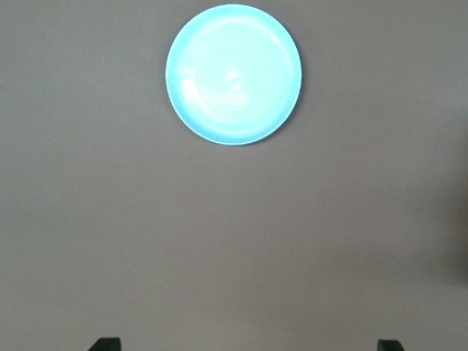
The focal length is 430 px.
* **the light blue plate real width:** 7.3 inches.
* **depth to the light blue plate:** 23.5 inches.
